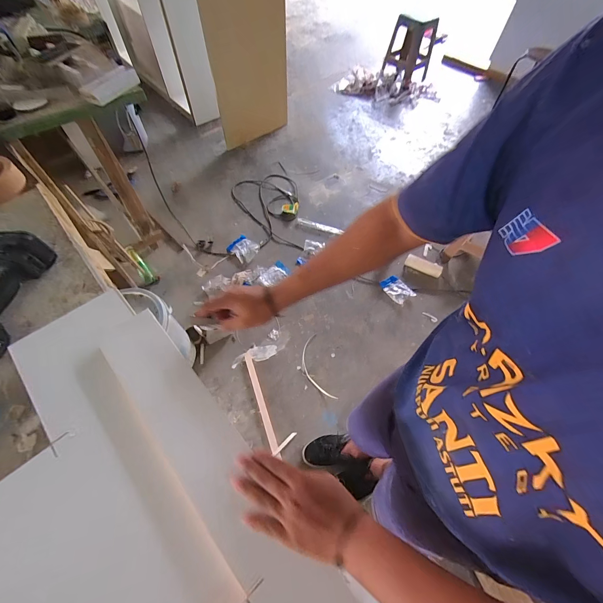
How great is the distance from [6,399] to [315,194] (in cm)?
189.4

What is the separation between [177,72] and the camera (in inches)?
84.31

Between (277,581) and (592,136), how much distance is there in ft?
1.931

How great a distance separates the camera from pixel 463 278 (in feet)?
5.174

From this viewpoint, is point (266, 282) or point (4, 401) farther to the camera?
point (266, 282)

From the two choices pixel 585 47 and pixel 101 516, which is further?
pixel 101 516

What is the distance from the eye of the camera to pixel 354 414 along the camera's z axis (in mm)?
739

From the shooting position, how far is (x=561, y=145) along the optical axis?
0.196 m

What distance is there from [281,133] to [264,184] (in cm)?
54.4

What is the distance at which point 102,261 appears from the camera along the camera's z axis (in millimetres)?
1190

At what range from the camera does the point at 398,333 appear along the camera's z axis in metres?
1.474

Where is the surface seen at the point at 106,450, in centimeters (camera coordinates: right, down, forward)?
(-28.0, 21.5, 41.4)

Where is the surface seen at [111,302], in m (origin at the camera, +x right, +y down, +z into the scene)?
(-0.349, 0.003, 0.530)

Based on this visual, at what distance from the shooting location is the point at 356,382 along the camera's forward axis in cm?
128.1

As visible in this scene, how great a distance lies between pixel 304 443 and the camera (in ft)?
3.831

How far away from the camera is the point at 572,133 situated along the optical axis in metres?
0.190

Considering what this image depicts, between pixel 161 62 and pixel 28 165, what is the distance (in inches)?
67.76

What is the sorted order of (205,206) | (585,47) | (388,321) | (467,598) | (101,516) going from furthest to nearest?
(205,206)
(388,321)
(101,516)
(467,598)
(585,47)

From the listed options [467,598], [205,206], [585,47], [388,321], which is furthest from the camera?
[205,206]

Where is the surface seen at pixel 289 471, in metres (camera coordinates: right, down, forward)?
(-0.015, 0.213, 0.361)

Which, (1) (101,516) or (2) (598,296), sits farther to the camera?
(1) (101,516)

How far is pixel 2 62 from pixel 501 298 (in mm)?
1465

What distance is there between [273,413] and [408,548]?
1006 millimetres
